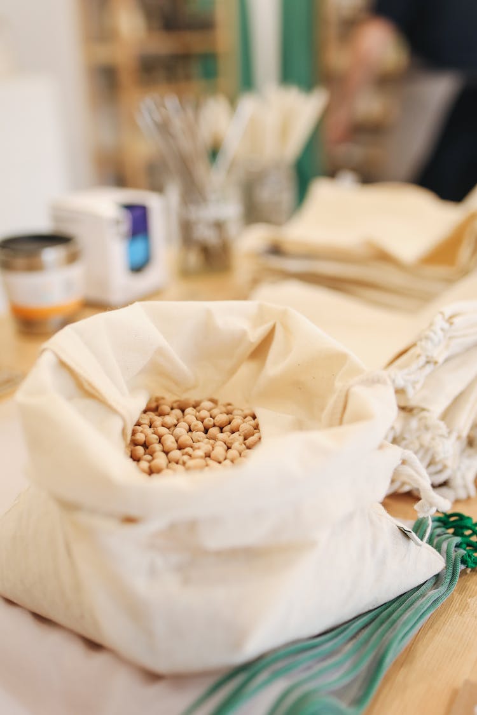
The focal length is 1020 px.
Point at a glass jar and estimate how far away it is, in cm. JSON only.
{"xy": [208, 232], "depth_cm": 125.5}
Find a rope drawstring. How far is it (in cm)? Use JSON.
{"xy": [420, 484], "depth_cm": 74.2}
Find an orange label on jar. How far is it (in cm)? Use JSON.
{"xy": [45, 310], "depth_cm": 108.5}
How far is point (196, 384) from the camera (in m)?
0.811
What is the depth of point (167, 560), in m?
0.684
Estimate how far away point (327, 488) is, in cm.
68.8
